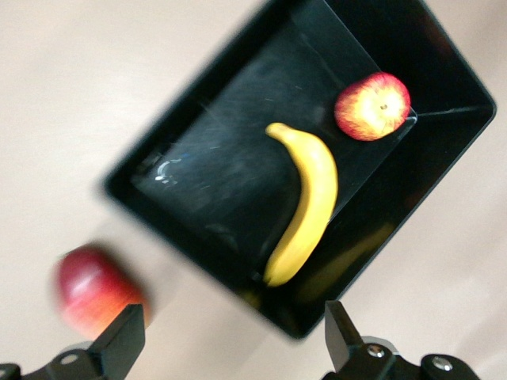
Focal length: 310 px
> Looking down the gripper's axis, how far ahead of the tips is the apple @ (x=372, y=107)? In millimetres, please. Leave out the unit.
164
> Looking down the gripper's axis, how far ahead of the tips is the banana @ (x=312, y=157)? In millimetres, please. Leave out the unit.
191
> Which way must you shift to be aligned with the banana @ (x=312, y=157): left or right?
right
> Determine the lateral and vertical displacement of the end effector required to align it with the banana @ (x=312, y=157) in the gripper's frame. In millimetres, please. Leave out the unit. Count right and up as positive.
74, 86
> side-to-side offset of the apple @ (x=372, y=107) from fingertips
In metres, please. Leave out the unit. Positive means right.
0.131
